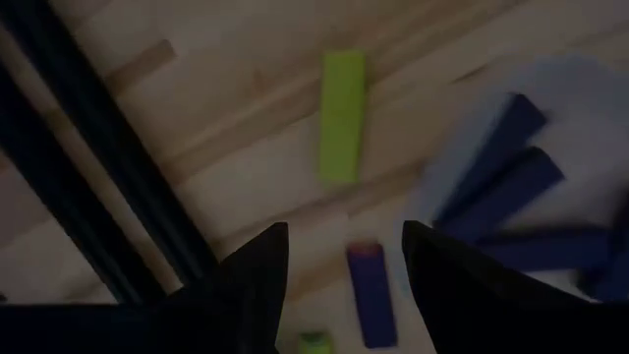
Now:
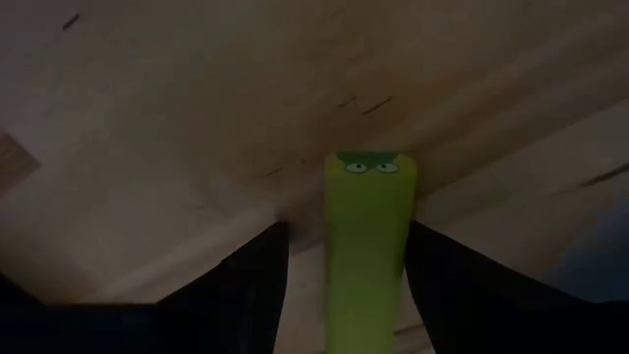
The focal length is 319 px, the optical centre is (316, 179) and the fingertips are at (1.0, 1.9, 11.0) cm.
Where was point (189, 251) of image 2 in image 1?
[243, 113]
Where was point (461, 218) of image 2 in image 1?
[391, 99]
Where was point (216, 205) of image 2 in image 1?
[261, 81]
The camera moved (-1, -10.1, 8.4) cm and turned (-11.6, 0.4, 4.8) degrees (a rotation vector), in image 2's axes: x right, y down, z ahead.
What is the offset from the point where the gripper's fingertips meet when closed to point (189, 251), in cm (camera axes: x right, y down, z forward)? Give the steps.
In image 1: (243, 113)
Lens distortion: small
With the camera's turn undone = (243, 113) rotated by (11.6, -0.4, -4.8) degrees = (227, 49)
Disparity in y = 49 − 251 = -202 px
Pixels from centre = 49 − 179 = -130 px
Depth = (focal length × move down − pixels from centre × move ahead) / disparity = (319 × (-10.1) − (-130) × 8.4) / (-202) = (-3221.9 − (-1092)) / (-202) = -2129.9 / (-202) = 10.5 cm
Right of the camera = (x − centre x) × depth / focal length = (189 − 316) × 10.5 / 319 = -4.2 cm
Down from the camera = (y − centre y) × depth / focal length = (251 − 179) × 10.5 / 319 = 2.4 cm
Offset = (right, down, depth) − fingertips = (-4.2, 2.4, 10.5) − (1.0, 1.9, 11.0) = (-5.2, 0.5, -0.5) cm
Is that point where the fingertips would close? no
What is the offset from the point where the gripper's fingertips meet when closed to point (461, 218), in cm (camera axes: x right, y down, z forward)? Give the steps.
In image 1: (391, 99)
Lens distortion: small
With the camera's turn undone = (391, 99) rotated by (11.6, -0.4, -4.8) degrees = (384, 19)
Disparity in y = 19 − 218 = -199 px
Pixels from centre = 19 − 179 = -160 px
Depth = (focal length × move down − pixels from centre × move ahead) / disparity = (319 × (-10.1) − (-160) × 8.4) / (-199) = (-3221.9 − (-1344)) / (-199) = -1877.9 / (-199) = 9.4 cm
Right of the camera = (x − centre x) × depth / focal length = (461 − 316) × 9.4 / 319 = 4.3 cm
Down from the camera = (y − centre y) × depth / focal length = (218 − 179) × 9.4 / 319 = 1.1 cm
Offset = (right, down, depth) − fingertips = (4.3, 1.1, 9.4) − (1.0, 1.9, 11.0) = (3.3, -0.8, -1.6) cm
Is that point where the fingertips would close? maybe
